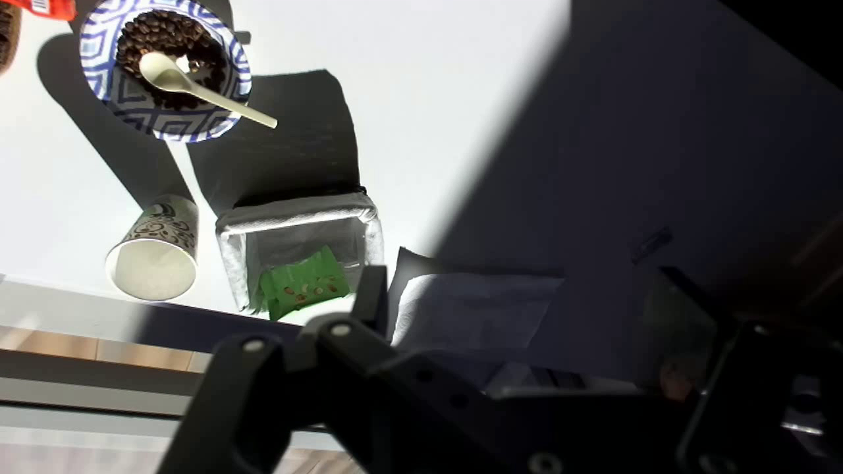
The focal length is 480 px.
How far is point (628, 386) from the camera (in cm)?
105.7
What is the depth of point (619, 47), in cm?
58.7
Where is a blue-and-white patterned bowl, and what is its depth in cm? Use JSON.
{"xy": [188, 126], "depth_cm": 50.9}
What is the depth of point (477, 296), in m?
0.797
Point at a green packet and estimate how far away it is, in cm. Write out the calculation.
Position in the image: (303, 284)
Endpoints: (263, 299), (341, 268)
Apparent span = sqrt((341 - 263)^2 + (299 - 268)^2) = 84 px
True span: about 10.3 cm
Distance from the camera = focal length * true span / apparent span = 480 * 10.3 / 84 = 58.9 cm
